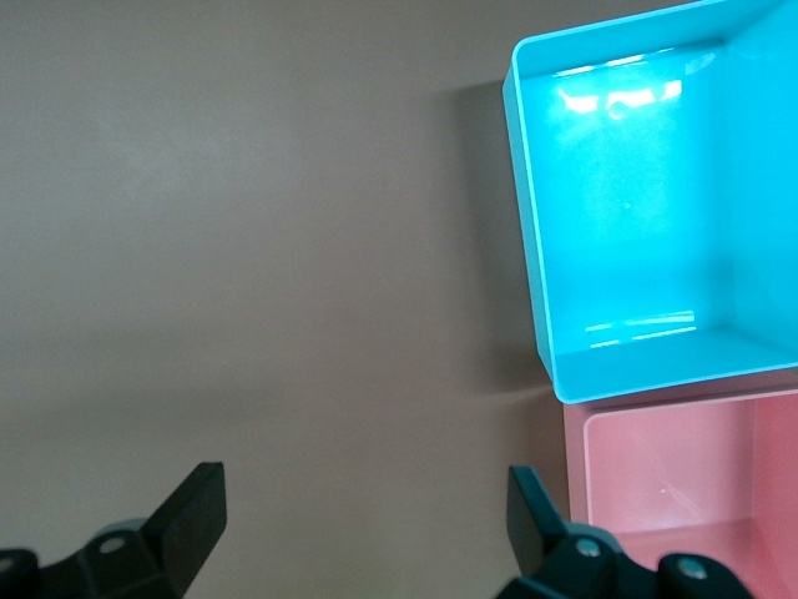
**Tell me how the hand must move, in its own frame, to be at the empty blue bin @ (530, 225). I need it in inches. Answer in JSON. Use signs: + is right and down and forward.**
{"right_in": 5.2, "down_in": -3.8, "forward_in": 11.5}

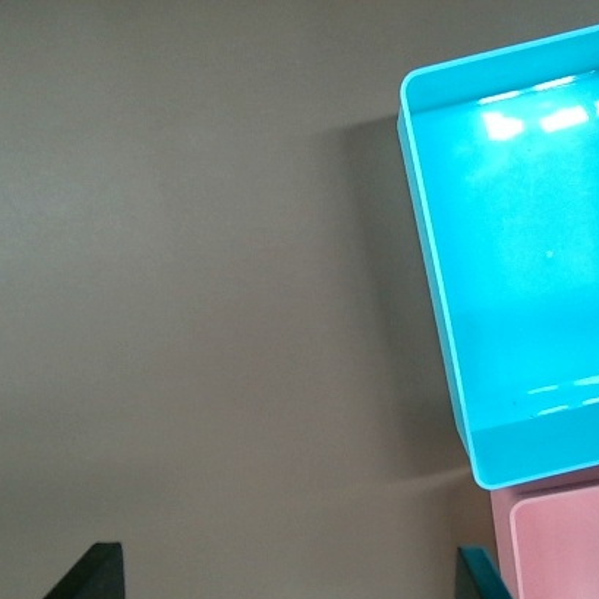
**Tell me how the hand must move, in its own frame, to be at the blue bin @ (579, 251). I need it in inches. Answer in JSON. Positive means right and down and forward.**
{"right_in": 9.4, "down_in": -4.4, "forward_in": 14.2}

